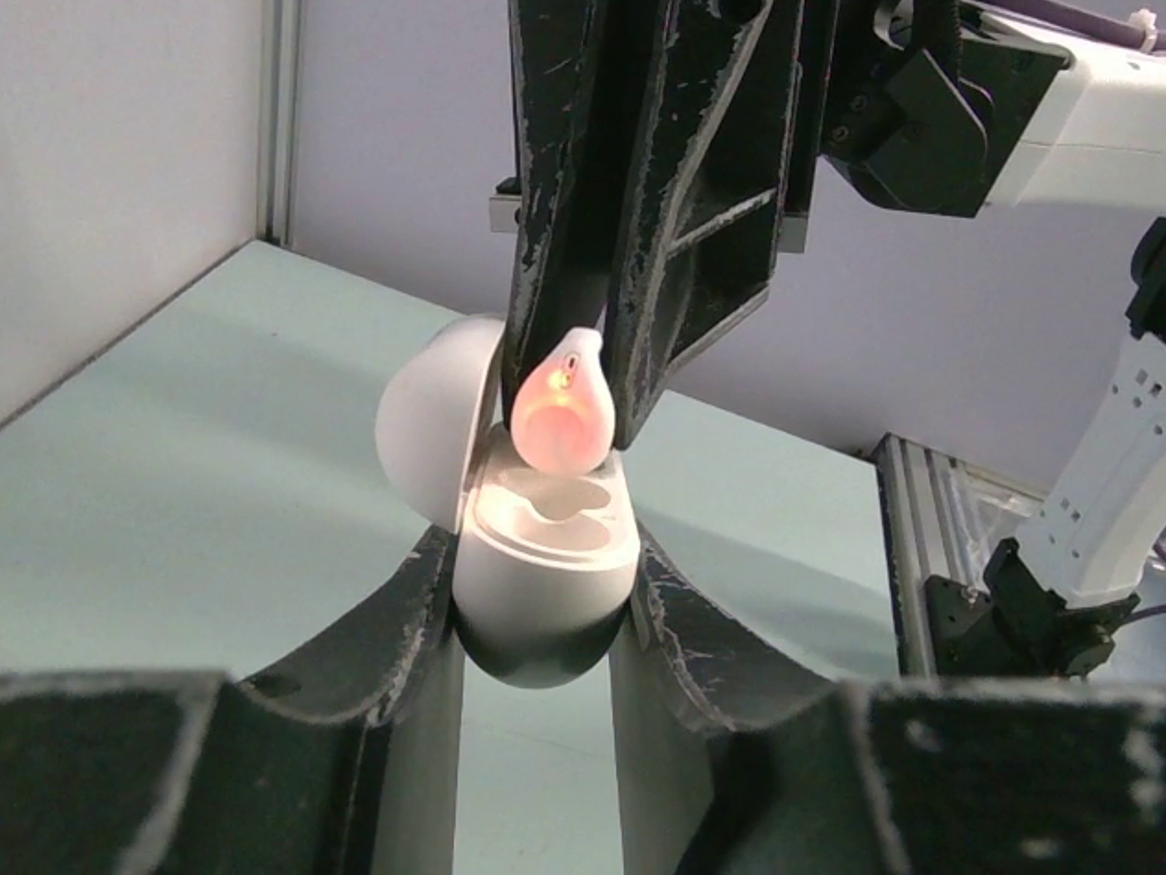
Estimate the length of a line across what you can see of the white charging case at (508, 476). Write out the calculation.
True span ≈ 4.9 cm
Edge pixels: (442, 331), (592, 662)
Apparent span = √((592 - 442)² + (662 - 331)²) = 363 px
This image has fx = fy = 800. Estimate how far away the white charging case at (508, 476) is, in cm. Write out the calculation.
Depth = focal length · true span / apparent span = 800 · 4.9 / 363 = 10.8 cm
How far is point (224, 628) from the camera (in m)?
0.507
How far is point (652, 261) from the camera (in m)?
0.134
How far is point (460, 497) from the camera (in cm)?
10.2
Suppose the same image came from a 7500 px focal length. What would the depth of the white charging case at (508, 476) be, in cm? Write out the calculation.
Depth = focal length · true span / apparent span = 7500 · 4.9 / 363 = 101.2 cm
